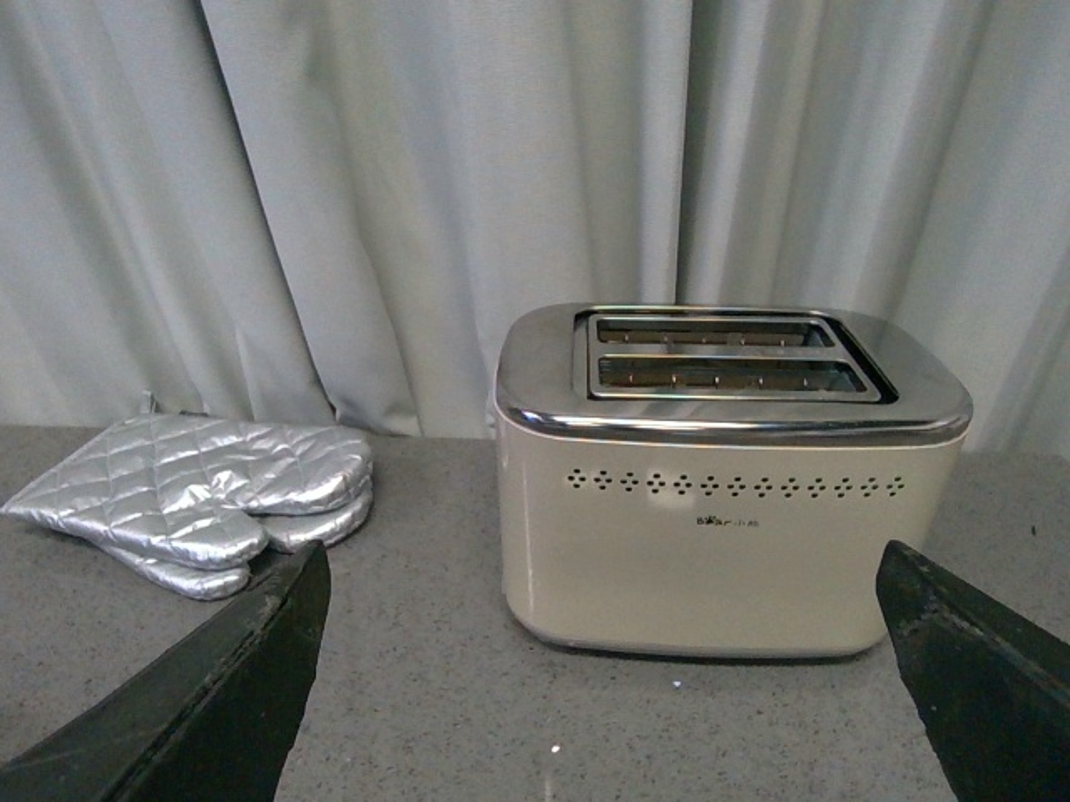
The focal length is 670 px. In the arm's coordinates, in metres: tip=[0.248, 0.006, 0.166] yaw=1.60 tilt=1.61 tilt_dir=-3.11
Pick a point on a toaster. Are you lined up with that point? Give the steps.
Toaster: at (721, 487)
Where the gripper would land if lowered vertically: below the picture
Offset right in the picture ~ 0.081 m
Offset up in the picture ~ 0.200 m
Picture right, in the arm's axes = (cos(yaw), sin(yaw)) = (cos(1.60), sin(1.60)) = (-0.029, 1.000)
Picture up, in the arm's axes = (-sin(yaw), cos(yaw)) = (-1.000, -0.029)
Move = offset right * picture right + offset up * picture up = 0.081 * (-0.029, 1.000) + 0.200 * (-1.000, -0.029) = (-0.202, 0.075) m
Goal = tip + move = (0.248, 0.006) + (-0.202, 0.075) = (0.046, 0.081) m
Length of the move = sqrt((-0.202)**2 + 0.075**2) = 0.215 m
Lined up (within 0.02 m)? 0.215 >= 0.02, so no
